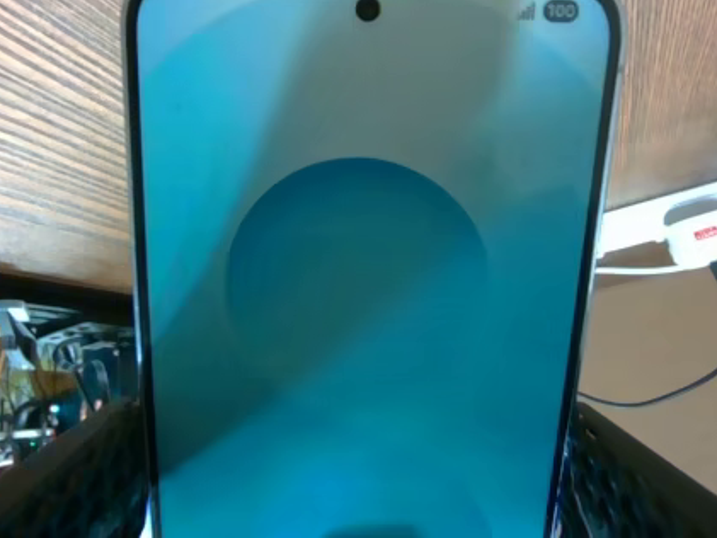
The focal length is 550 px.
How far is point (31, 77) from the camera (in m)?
0.195
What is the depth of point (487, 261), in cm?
7.6
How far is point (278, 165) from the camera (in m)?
0.072
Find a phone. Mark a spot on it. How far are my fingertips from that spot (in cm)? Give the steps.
Where the fingertips would meet: at (351, 428), depth ≈ 9.5 cm
Phone: at (373, 104), depth ≈ 7.0 cm
Forward = object depth − fingertip depth = 7.0 − 9.5 = -2.5 cm
Right of the fingertips ≈ 0.3 cm
Down from the fingertips ≈ -5.0 cm
Distance = √(forward² + right² + down²) = √((-2.5)² + 0.3² + (-5.0)²) = 5.6 cm
